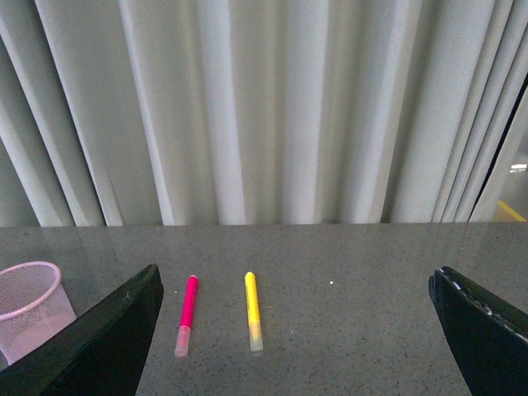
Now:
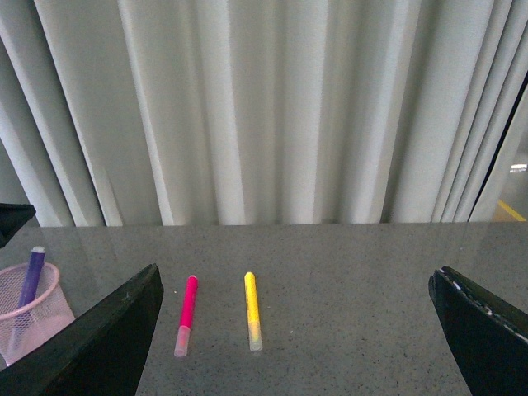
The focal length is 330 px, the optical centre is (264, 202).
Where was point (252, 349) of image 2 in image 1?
[252, 349]
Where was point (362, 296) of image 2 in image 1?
[362, 296]
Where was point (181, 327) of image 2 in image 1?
[181, 327]
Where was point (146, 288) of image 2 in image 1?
on the gripper
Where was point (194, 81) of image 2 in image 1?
[194, 81]
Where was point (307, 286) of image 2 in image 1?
[307, 286]
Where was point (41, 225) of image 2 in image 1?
[41, 225]
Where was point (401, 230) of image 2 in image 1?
[401, 230]
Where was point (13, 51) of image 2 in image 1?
[14, 50]
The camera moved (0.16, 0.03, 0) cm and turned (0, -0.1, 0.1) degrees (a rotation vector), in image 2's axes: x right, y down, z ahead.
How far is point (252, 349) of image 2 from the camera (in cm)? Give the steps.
Same point in image 1: (252, 349)
Lens distortion: small
With the camera's turn undone = (252, 349) rotated by (0, 0.1, -0.1) degrees = (253, 349)
Shift in x = 253 − 252 = 1 px, too small to triangulate
Depth ≈ 40.9 cm
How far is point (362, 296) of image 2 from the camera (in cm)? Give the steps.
Same point in image 1: (362, 296)
Lens distortion: small
With the camera's turn undone = (362, 296) rotated by (0, 0.1, -0.1) degrees = (363, 296)
Shift in x = 363 − 362 = 1 px, too small to triangulate
Depth ≈ 48.9 cm
